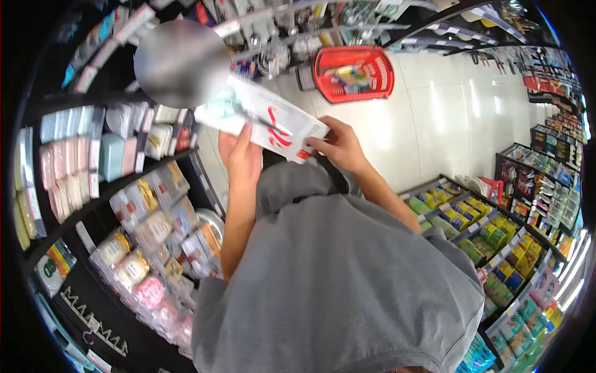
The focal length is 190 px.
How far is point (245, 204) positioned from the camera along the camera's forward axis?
32.4cm

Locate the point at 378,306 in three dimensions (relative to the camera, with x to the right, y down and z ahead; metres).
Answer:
(0.073, 0.119, 0.152)

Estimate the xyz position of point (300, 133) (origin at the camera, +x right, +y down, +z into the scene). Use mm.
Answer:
(-7, -95, 331)

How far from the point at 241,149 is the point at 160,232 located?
2.641ft

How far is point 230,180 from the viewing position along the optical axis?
1.033 ft

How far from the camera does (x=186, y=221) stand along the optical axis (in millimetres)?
983

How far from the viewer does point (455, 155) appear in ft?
5.33

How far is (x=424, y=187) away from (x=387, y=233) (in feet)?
5.06

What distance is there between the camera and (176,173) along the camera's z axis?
992 mm

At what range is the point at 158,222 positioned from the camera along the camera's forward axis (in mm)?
724

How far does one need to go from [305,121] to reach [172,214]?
959mm

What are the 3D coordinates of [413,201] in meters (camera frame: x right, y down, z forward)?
(0.871, 0.115, 1.354)

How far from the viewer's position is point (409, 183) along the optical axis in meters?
1.51

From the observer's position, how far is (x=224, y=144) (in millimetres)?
297

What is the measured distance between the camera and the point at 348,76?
3.473 ft
